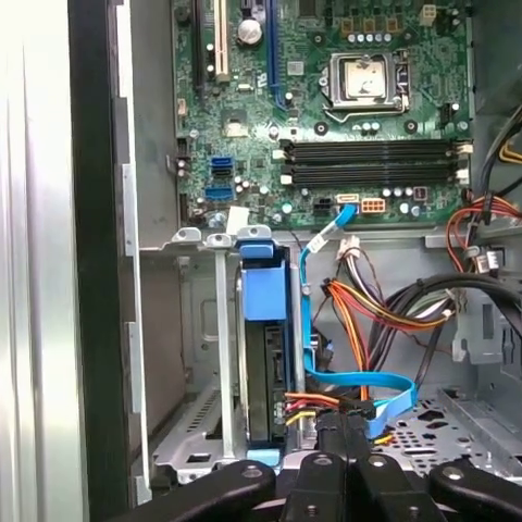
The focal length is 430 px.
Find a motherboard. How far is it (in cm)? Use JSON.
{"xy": [317, 106], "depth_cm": 36.4}
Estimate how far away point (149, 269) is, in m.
0.295
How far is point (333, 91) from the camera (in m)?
0.359
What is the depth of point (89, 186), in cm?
20.4
